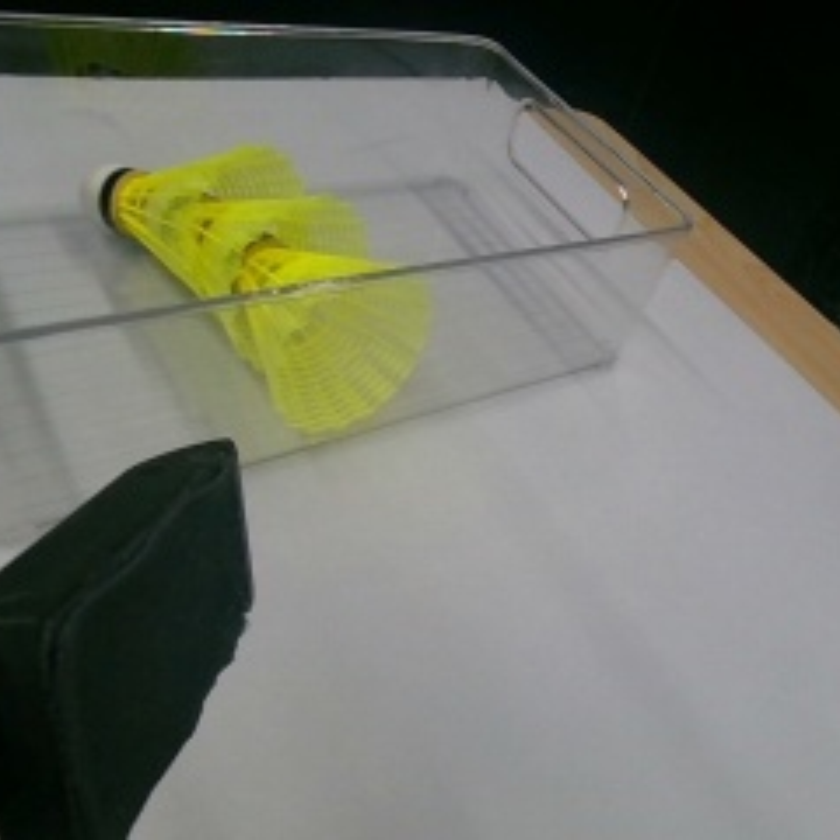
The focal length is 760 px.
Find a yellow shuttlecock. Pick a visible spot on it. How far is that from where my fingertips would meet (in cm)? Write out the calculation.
Where the fingertips would meet: pixel (580, 464), depth ≈ 11.2 cm
Yellow shuttlecock: pixel (257, 239), depth ≈ 26.0 cm
Ahead = object depth − fingertip depth = 26.0 − 11.2 = 14.8 cm
Right of the fingertips ≈ -9.9 cm
Down from the fingertips ≈ -6.8 cm
Straight-line distance = √(ahead² + right² + down²) = √(14.8² + (-9.9)² + (-6.8)²) = 19.1 cm
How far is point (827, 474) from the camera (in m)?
0.34
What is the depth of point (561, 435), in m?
0.31
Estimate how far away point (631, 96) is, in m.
1.41
